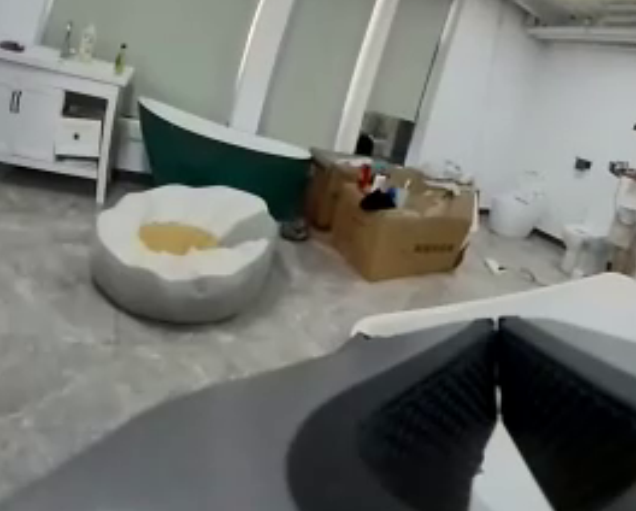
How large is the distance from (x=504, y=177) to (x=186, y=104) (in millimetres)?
3640

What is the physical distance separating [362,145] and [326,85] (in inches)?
27.68

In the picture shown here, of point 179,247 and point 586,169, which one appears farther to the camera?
point 586,169

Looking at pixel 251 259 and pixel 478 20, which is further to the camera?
pixel 478 20

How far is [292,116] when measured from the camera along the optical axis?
125.60 inches

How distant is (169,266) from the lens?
64.77 inches

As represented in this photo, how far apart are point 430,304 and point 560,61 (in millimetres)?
3503

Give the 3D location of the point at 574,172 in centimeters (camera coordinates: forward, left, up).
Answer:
(323.5, -274.7, 80.6)

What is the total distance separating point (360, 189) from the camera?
2.47 meters

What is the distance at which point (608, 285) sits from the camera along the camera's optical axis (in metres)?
1.28

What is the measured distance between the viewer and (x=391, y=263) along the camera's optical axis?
230.7 centimetres

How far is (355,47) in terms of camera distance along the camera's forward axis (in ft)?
9.94

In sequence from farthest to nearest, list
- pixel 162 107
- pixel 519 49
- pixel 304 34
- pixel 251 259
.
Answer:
pixel 519 49 > pixel 304 34 > pixel 162 107 > pixel 251 259

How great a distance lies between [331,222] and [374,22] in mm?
1873

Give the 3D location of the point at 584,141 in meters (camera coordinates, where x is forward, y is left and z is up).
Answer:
(3.067, -2.813, 1.145)

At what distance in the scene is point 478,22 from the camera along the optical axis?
10.135 feet

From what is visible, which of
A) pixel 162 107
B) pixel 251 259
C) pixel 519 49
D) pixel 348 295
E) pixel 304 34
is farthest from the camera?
pixel 519 49

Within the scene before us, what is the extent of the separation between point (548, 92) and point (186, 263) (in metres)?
4.14

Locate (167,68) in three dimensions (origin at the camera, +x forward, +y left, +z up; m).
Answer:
(2.714, 1.245, 1.311)

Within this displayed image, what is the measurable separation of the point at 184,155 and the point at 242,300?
1091 millimetres

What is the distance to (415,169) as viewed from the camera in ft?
8.30

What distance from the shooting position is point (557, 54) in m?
3.23

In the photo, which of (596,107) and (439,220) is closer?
(439,220)
